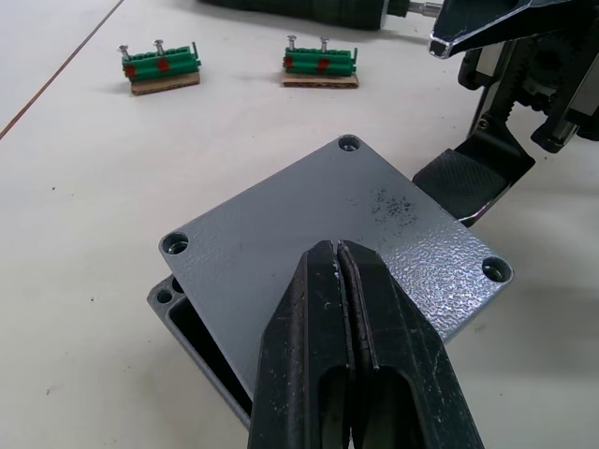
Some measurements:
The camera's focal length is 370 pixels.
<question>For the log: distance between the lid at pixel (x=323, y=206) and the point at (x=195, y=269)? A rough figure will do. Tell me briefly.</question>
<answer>About 2 inches.</answer>
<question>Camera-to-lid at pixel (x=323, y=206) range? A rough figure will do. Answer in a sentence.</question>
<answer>That's 5 inches.</answer>
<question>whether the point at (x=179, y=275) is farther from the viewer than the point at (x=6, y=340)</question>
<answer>no</answer>
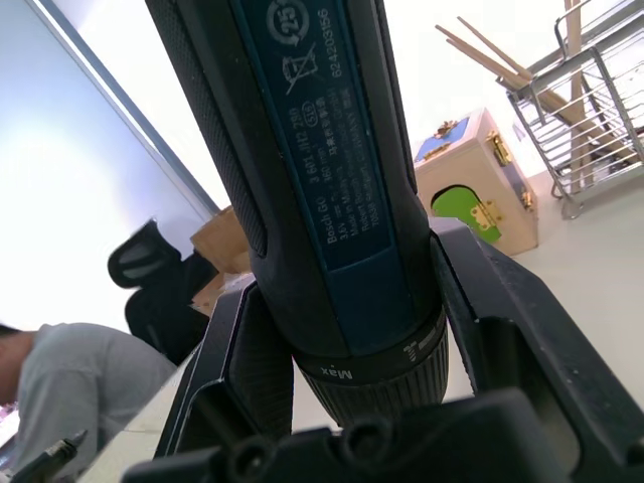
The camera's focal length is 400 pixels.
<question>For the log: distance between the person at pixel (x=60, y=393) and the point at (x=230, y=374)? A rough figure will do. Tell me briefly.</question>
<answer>About 40 inches.</answer>
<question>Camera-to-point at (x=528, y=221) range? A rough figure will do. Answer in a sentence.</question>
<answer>That's 15 inches.</answer>
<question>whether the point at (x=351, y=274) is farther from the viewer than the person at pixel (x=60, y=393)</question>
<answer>no</answer>
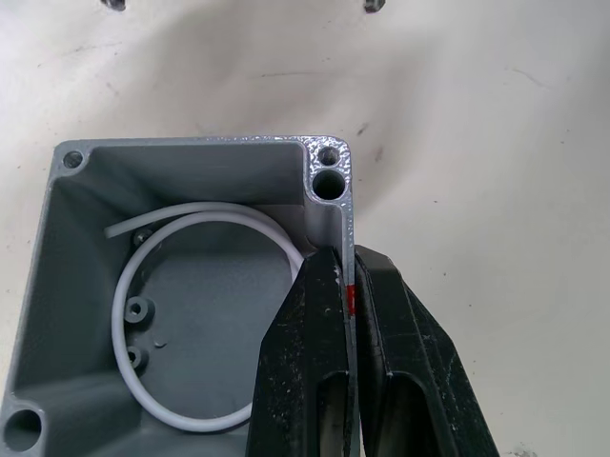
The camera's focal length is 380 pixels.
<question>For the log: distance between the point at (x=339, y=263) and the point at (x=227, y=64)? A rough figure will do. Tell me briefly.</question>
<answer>About 4 inches.</answer>
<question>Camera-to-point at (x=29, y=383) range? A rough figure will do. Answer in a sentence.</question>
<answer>That's 3 inches.</answer>
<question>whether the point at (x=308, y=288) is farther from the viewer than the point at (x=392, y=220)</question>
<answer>no</answer>
